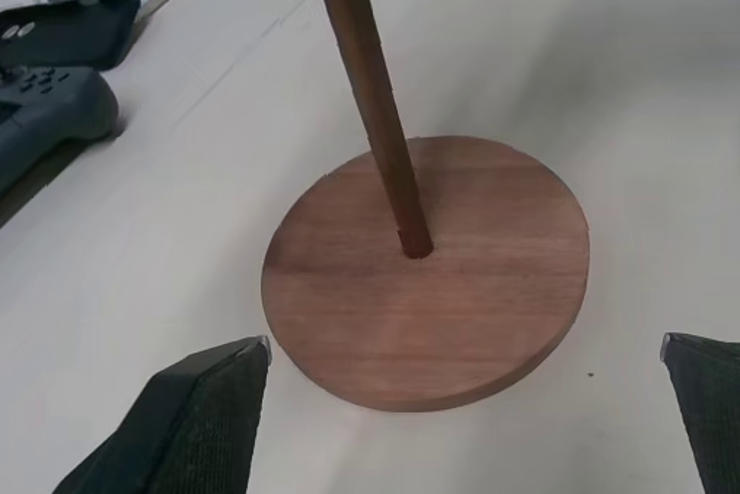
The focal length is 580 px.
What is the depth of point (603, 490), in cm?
18.0
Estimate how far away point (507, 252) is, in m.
0.231
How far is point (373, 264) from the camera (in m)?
0.241
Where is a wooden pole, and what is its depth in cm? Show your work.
Location: (369, 82)
Opposite edges: (356, 106), (393, 95)
Size in the image = sqrt((393 - 356)^2 + (106 - 95)^2) = 39 px
Physical size ≈ 1.1 cm
Distance = focal length * physical size / size in the image = 580 * 1.1 / 39 = 16.4 cm
